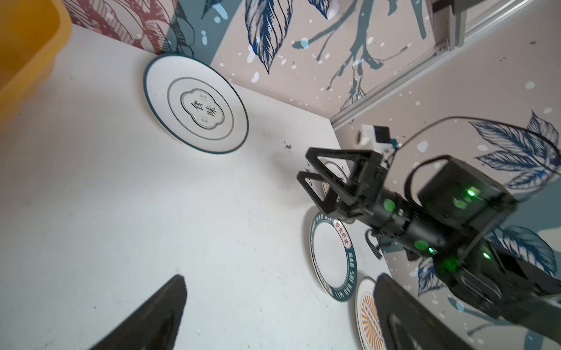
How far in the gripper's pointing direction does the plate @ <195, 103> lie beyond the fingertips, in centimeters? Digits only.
29.7

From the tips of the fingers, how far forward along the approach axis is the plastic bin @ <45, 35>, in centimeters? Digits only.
15.2

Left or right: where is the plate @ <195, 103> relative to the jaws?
left

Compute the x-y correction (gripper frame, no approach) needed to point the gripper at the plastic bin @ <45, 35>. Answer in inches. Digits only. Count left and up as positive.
[8.2, 4.3]

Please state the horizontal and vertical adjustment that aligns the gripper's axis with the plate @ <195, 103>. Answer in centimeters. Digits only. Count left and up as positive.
[14.2, 3.1]

